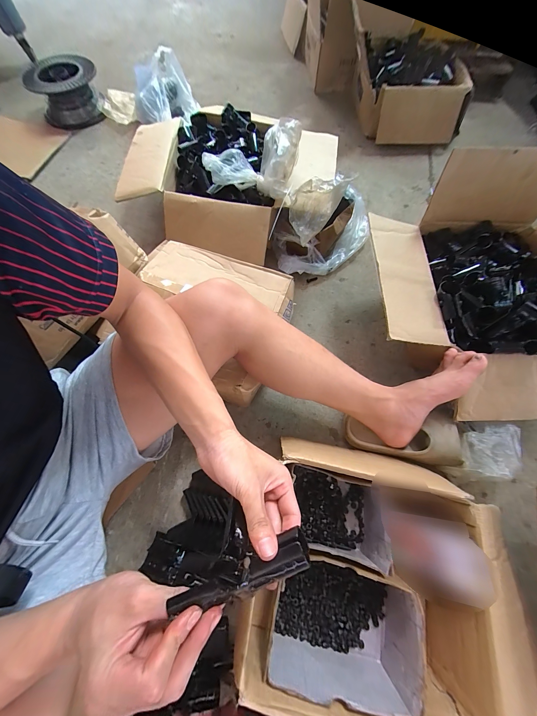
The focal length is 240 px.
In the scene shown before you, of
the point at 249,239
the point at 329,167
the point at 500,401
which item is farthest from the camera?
the point at 329,167

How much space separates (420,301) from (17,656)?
691 millimetres

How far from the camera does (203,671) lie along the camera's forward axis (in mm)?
397

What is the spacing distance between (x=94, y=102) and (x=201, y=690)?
1.758m

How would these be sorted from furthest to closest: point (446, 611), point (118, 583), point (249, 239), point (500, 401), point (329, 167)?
point (329, 167) > point (249, 239) > point (500, 401) > point (446, 611) > point (118, 583)

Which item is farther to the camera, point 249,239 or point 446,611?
point 249,239

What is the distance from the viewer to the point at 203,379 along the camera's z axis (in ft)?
0.998

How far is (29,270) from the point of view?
0.658ft

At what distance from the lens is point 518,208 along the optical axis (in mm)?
538

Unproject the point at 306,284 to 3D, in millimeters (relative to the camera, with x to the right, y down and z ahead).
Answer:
(104, -203, 674)

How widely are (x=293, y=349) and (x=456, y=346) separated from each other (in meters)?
0.320

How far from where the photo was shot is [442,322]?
0.474 m

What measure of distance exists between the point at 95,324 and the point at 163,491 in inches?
15.15

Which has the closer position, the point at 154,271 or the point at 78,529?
the point at 78,529

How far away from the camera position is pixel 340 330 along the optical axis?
629mm

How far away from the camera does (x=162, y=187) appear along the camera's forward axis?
61.3 cm

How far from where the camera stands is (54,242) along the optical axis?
0.673ft

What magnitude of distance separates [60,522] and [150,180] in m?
0.742

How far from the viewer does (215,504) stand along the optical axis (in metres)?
0.463

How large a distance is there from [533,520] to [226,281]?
747mm

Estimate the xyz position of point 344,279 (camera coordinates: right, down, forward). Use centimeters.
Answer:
(20.9, -21.6, 67.1)

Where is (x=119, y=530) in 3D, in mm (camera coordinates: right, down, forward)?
(-288, 333, 472)

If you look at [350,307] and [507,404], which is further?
[350,307]
